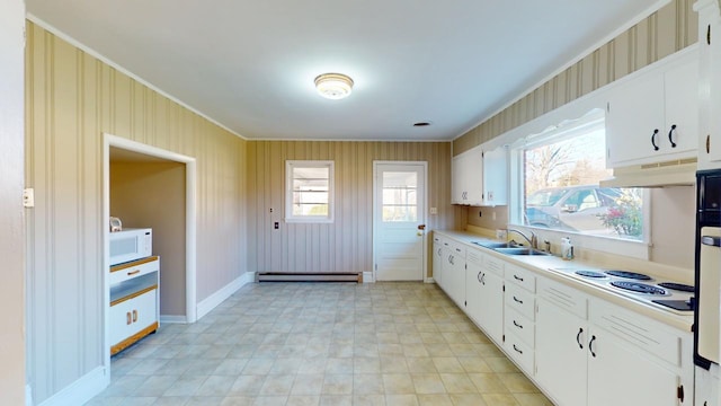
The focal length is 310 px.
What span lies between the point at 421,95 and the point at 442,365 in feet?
8.32

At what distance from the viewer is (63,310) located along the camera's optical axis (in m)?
2.04

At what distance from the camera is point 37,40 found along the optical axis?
1848mm

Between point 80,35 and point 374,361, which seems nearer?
point 80,35

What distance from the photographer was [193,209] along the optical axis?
3545 millimetres

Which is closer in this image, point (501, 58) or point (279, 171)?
point (501, 58)

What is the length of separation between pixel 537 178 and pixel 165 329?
440 centimetres

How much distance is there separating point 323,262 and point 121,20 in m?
4.07

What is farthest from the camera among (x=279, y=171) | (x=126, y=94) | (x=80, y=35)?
(x=279, y=171)

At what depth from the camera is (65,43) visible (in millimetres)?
2035

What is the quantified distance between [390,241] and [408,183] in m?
1.06

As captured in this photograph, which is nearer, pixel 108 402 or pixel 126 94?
pixel 108 402

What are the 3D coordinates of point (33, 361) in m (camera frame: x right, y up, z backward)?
(-1.98, -0.96, -1.85)

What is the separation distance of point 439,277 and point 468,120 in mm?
2363

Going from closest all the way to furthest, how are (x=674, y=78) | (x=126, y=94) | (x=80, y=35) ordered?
(x=674, y=78)
(x=80, y=35)
(x=126, y=94)

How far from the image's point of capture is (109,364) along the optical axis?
244 cm

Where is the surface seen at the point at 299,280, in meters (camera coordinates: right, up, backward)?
(-1.04, -1.31, -5.20)

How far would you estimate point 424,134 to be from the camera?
4.84 meters

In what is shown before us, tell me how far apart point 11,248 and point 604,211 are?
3101mm

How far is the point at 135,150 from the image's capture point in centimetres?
272

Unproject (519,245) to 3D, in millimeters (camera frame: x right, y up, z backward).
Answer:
(1724, -457, -3307)

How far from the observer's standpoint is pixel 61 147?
6.60 ft

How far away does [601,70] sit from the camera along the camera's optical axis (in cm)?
206
